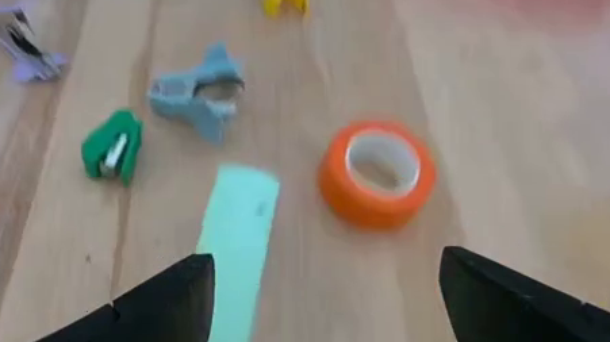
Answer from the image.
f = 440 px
Operator: If I'm looking through this camera, how far away is the stapler seen at (112, 146)?
Options: 22.4 cm | 10.4 cm
Robot: 22.4 cm
Operator: how much farther is point (204, 156) compared to point (315, 334)
Options: 4.4 cm | 1.1 cm | 2.2 cm | 0.5 cm
Robot: 4.4 cm
Operator: Given point (591, 70) and point (148, 138), return the one farther from the camera.
Options: point (591, 70) | point (148, 138)
Robot: point (591, 70)
Operator: Of the two, point (242, 246) and point (372, 131), which one is farther back?
Options: point (242, 246) | point (372, 131)
Robot: point (372, 131)
Operator: How far does point (146, 166) lie from the point of view of this shot?
Options: 12.8 cm | 6.9 cm | 23.8 cm | 44.1 cm
Robot: 23.8 cm
Operator: How far from the stapler seen at (112, 146) is point (591, 70)?
Options: 18.0 cm | 38.7 cm | 8.4 cm
Robot: 38.7 cm
